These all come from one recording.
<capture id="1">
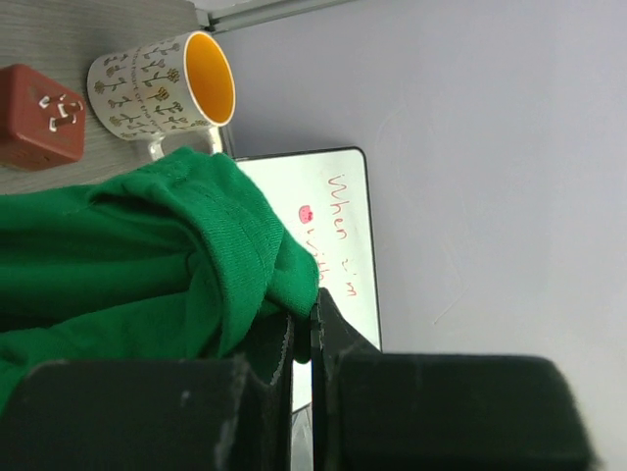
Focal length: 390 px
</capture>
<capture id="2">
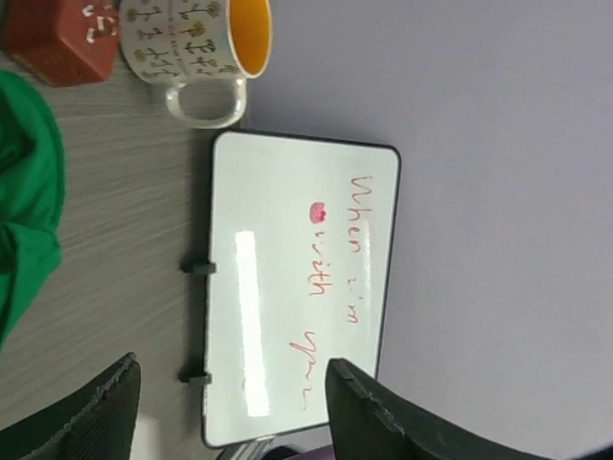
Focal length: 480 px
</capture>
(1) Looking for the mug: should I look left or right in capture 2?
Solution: Left.
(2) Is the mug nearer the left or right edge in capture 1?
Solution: Left.
